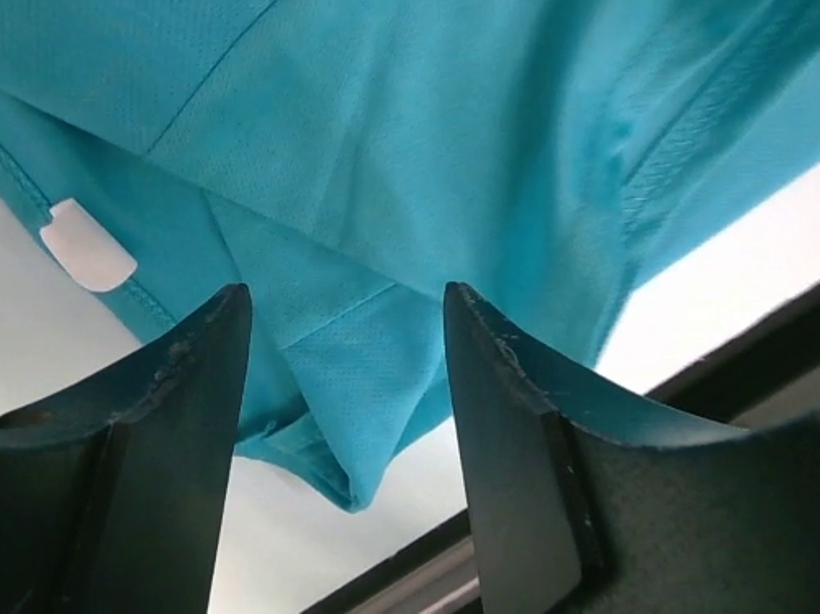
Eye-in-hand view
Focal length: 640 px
Width across the small white tag near (82, 246), please. [cm]
Roughly 1.4 cm.
Work out how far the small white tag near (82, 246) is from the camera's viewpoint. [cm]
Somewhere near 16.3 cm.
How long is the small white tag near (82, 246) please? [cm]
Roughly 2.4 cm at its longest.
